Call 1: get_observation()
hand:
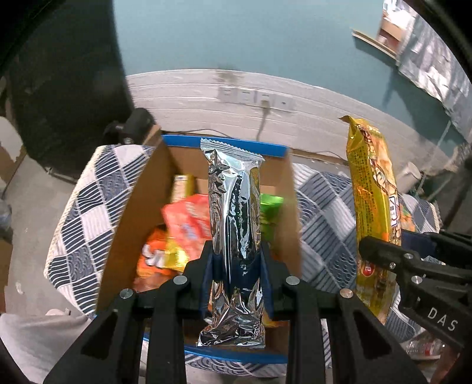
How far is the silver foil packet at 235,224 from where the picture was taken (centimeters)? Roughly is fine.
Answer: 10cm
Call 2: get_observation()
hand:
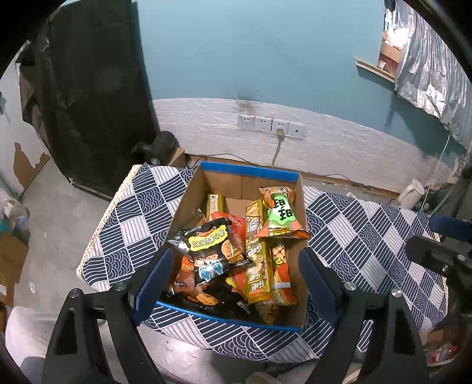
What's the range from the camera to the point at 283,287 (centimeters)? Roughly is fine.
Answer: 25cm
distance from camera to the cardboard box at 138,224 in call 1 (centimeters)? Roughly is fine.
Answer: 25cm
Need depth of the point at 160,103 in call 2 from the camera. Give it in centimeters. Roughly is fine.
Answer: 86cm
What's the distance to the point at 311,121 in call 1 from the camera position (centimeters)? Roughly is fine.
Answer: 76cm
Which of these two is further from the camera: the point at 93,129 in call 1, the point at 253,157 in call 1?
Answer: the point at 93,129 in call 1
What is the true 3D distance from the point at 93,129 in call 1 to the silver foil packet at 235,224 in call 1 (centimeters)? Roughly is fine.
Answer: 90cm
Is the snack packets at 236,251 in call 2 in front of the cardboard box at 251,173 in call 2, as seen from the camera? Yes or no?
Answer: yes
